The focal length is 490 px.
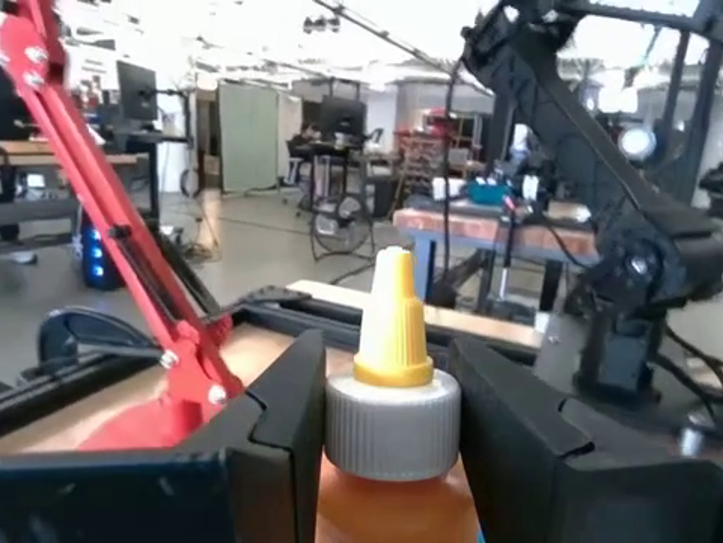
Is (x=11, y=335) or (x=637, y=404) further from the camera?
(x=11, y=335)

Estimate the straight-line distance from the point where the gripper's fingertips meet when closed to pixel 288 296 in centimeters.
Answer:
47.1

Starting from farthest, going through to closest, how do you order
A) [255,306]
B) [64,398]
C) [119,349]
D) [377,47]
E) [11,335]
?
[377,47] → [11,335] → [255,306] → [119,349] → [64,398]

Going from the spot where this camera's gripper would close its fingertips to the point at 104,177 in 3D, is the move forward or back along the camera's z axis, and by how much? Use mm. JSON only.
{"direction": "forward", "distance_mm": 177}

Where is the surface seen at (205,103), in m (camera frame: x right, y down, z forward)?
(-1.573, -1.693, 4.900)

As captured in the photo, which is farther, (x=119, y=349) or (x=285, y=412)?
(x=119, y=349)

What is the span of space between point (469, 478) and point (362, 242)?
4497 mm

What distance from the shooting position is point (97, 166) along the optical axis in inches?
11.27

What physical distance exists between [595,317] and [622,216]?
0.086 m

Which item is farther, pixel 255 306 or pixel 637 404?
pixel 255 306

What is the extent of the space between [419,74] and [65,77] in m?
5.170

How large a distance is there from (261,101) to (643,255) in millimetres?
5148

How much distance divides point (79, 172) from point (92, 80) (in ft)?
14.156

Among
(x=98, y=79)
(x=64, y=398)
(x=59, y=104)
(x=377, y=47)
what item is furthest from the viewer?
(x=377, y=47)

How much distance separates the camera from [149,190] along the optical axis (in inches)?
142.30

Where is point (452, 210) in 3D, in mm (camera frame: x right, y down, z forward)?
(306, -205, 1651)

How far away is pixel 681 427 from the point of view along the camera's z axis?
35.7 cm

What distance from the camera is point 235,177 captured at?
500.8cm

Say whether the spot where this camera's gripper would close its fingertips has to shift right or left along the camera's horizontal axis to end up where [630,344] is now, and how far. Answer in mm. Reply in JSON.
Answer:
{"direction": "right", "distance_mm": 203}

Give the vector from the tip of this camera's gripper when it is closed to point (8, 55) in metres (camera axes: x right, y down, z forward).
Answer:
(-0.221, -0.150, 0.179)

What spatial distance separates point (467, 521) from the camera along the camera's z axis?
0.086 metres

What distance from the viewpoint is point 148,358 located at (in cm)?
42.1

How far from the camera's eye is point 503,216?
1454 mm

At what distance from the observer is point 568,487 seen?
6.3 centimetres

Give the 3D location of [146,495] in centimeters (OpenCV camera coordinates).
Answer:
(-1.5, 1.6, 3.5)

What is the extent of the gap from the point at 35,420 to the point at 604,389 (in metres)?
0.430

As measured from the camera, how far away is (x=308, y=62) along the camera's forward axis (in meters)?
5.056
